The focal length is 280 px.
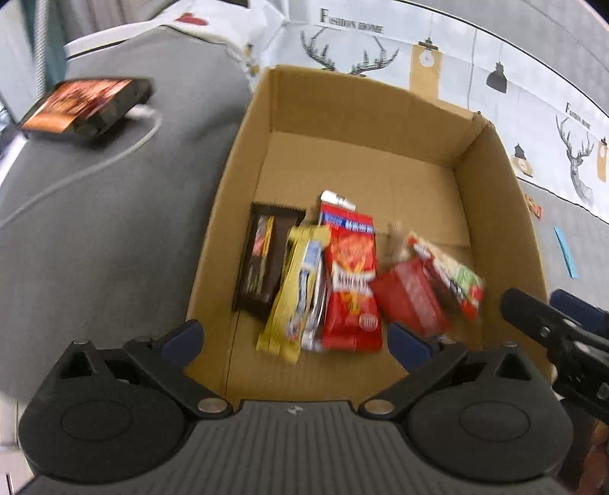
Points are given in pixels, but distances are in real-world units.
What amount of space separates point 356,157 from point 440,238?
5.73 inches

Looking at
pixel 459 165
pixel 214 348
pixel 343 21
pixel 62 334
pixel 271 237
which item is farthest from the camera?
pixel 343 21

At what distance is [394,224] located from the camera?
0.307 meters

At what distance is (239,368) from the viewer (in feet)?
0.758

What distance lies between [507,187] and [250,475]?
1.091 feet

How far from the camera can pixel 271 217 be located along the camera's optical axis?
278mm

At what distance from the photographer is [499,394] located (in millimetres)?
53

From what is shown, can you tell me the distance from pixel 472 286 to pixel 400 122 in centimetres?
21.1

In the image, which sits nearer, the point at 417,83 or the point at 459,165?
the point at 459,165

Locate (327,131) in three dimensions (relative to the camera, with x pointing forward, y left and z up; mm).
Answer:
(341, -39, 158)

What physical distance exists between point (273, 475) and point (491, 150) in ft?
1.207

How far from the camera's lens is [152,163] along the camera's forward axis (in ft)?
0.607

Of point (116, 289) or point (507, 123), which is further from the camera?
point (507, 123)

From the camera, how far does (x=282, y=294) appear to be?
0.228 metres

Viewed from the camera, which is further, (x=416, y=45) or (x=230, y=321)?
(x=416, y=45)

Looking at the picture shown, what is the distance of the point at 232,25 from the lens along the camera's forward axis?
0.289 meters

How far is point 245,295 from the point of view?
245mm

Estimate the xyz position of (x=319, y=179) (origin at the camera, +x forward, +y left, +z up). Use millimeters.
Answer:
(321, -25, 87)

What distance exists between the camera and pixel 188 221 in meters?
0.227

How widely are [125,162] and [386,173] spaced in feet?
0.961

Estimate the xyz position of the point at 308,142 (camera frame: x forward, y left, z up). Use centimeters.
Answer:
(34.4, -1.5, 14.2)

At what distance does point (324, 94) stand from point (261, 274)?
0.215m

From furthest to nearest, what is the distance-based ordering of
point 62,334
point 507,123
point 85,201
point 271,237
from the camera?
point 507,123 → point 271,237 → point 85,201 → point 62,334
